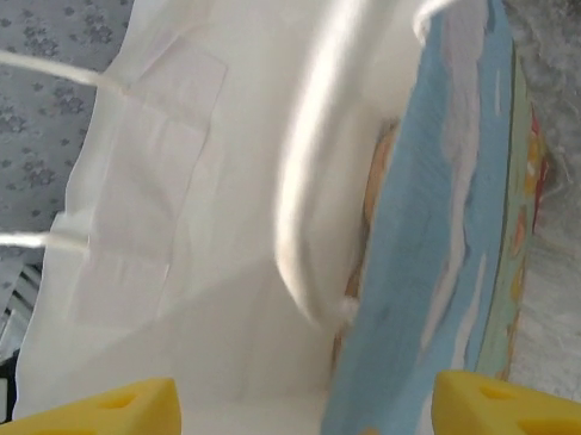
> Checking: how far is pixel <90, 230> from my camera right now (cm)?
approx. 18.4 cm
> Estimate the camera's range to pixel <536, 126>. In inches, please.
approx. 11.8 in
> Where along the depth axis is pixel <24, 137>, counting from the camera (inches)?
approx. 26.2 in
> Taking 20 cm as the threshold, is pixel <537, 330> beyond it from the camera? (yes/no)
yes
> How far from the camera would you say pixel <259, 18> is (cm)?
approx. 22.4 cm
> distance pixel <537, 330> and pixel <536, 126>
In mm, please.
approx. 137 mm
